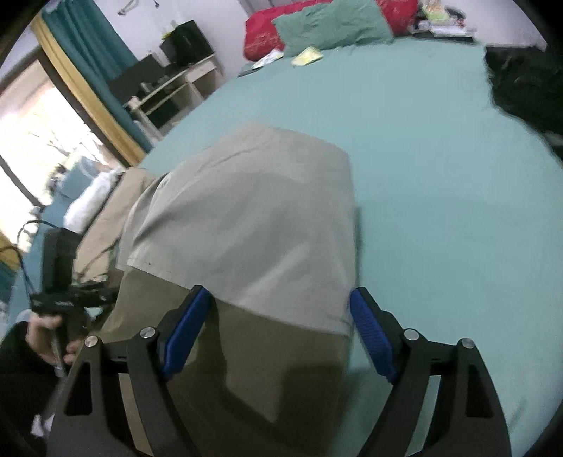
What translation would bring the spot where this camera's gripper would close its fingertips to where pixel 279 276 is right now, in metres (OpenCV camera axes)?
(-0.002, -0.014, -0.015)

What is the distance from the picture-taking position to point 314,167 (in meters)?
0.137

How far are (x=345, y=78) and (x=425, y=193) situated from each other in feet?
1.249

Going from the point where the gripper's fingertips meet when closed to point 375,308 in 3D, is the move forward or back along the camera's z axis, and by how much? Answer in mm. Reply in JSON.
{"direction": "back", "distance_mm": 42}

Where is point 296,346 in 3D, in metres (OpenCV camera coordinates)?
(0.008, 0.058, 0.102)

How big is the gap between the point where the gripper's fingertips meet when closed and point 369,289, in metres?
0.058

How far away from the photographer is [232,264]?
120mm

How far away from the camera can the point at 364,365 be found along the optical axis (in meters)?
0.107

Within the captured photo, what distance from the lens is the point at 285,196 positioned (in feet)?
0.416

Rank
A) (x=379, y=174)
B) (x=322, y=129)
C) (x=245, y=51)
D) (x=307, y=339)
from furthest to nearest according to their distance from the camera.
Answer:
(x=245, y=51) → (x=322, y=129) → (x=379, y=174) → (x=307, y=339)

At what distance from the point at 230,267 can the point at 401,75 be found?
1.572 ft

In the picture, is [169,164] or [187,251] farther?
[169,164]

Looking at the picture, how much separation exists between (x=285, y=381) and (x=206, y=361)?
0.046 m

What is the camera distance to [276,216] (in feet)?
0.406

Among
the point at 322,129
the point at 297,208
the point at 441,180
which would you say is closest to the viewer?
the point at 297,208

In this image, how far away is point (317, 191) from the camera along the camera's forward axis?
12.9 centimetres

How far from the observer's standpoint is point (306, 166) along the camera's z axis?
5.38 inches

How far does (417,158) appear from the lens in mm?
178

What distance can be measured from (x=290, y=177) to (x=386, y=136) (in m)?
0.162

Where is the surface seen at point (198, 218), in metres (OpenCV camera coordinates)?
(-0.053, -0.009, 0.132)

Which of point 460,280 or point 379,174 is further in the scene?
point 379,174

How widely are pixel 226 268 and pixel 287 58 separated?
1.177 m

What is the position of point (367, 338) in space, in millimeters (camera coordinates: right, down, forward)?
(37, 46, 82)

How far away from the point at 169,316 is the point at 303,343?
6.7cm

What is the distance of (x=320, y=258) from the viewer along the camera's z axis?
11.6 centimetres

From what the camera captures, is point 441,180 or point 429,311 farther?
point 441,180

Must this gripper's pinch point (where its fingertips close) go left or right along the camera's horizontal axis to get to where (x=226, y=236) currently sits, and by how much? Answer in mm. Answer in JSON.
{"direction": "left", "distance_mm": 34}
